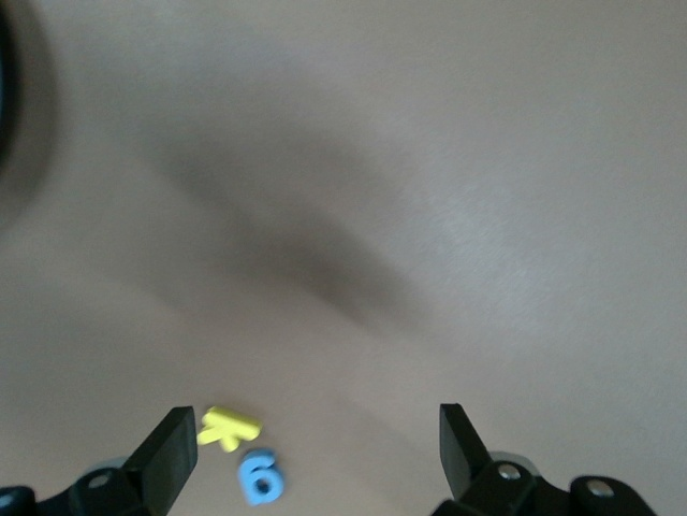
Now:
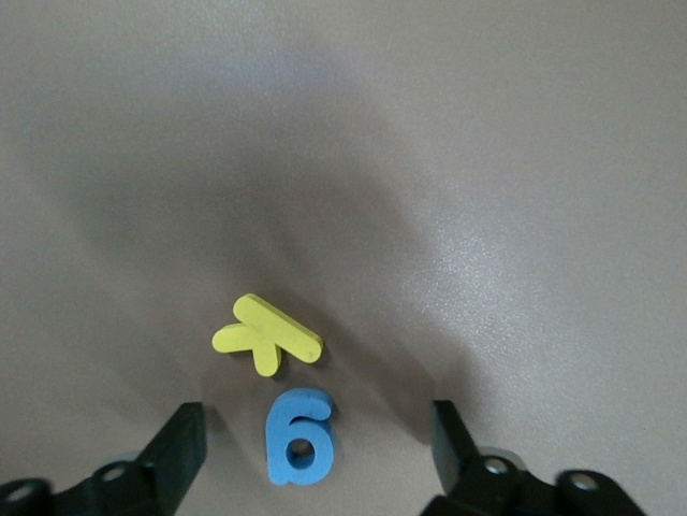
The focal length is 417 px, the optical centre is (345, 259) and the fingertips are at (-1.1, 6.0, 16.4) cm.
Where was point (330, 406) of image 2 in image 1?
[273, 457]
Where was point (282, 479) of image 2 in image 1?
[255, 502]
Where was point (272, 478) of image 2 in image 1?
[248, 503]
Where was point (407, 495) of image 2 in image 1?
[343, 502]
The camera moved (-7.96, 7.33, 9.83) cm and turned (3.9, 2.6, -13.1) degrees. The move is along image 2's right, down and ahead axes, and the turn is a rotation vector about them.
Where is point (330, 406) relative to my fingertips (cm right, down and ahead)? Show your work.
Match in image 1: (273, 457)
Lens distortion: small
Without the rotation = (273, 457) rotated by (-3.9, -2.6, 13.1) degrees = (202, 470)
Parallax in x = 202 - 330 = -128 px
Pixels from centre = 202 - 345 = -143 px
Depth = (focal length * move right - pixels from centre * move ahead) / parallax = (417 * (-7.96) - (-143) * 9.83) / (-128) = (-3319.32 - (-1405.69)) / (-128) = -1913.63 / (-128) = 15.0 cm
Right of the camera = (x - centre x) * depth / focal length = (330 - 345) * 15.0 / 417 = -0.5 cm
Down from the camera = (y - centre y) * depth / focal length = (406 - 259) * 15.0 / 417 = 5.3 cm
Offset = (right, down, depth) - fingertips = (-0.5, 5.3, 15.0) - (-1.1, 6.0, 16.4) = (0.6, -0.7, -1.4) cm
Would the fingertips close on that exact spot? yes
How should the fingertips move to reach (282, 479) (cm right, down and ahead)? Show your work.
Match in image 1: (255, 502)
Lens distortion: small
Without the rotation = (255, 502) rotated by (-3.9, -2.6, 13.1) degrees = (172, 514)
Parallax in x = 172 - 282 = -110 px
Pixels from centre = 172 - 345 = -173 px
Depth = (focal length * move right - pixels from centre * move ahead) / parallax = (417 * (-7.96) - (-173) * 9.83) / (-110) = (-3319.32 - (-1700.59)) / (-110) = -1618.73 / (-110) = 14.7 cm
Right of the camera = (x - centre x) * depth / focal length = (282 - 345) * 14.7 / 417 = -2.2 cm
Down from the camera = (y - centre y) * depth / focal length = (479 - 259) * 14.7 / 417 = 7.8 cm
Offset = (right, down, depth) - fingertips = (-2.2, 7.8, 14.7) - (-1.1, 6.0, 16.4) = (-1.1, 1.8, -1.7) cm
Would the fingertips close on that exact spot? maybe
